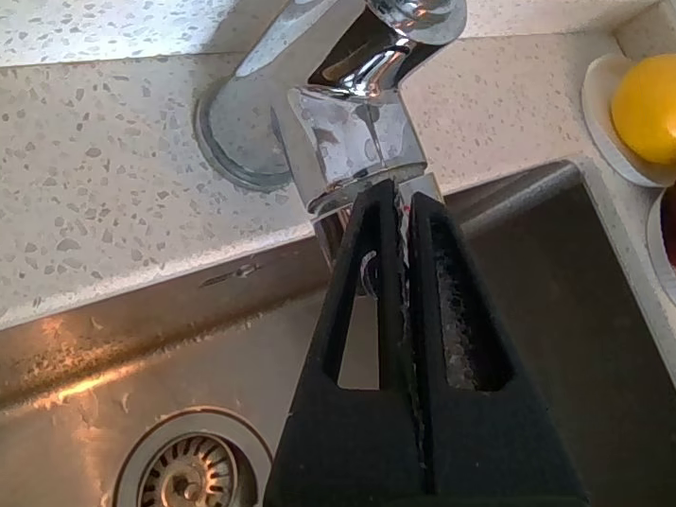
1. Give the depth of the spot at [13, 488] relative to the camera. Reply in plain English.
37.4 cm or so.
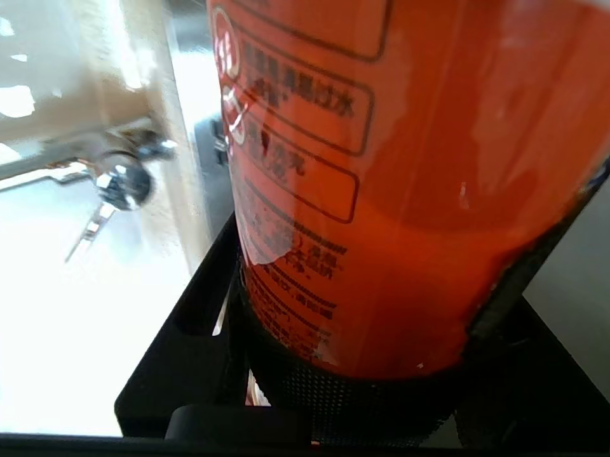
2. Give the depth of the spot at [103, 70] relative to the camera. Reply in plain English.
41.0 cm or so.
